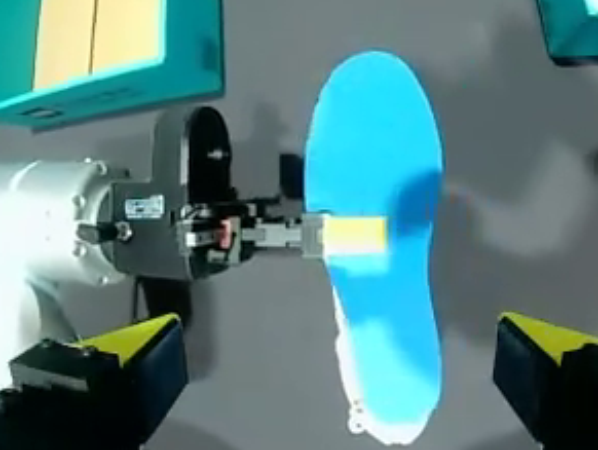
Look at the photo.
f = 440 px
Measured from the camera, is the insole at 375,208 farther than pixel 3,157? Return a boolean. -> False
How far from the camera would you say pixel 225,446 is, in cm? Just the number. -> 57.6
How far away from the viewer does pixel 451,440 sit, in cm? Just the number. -> 48.6
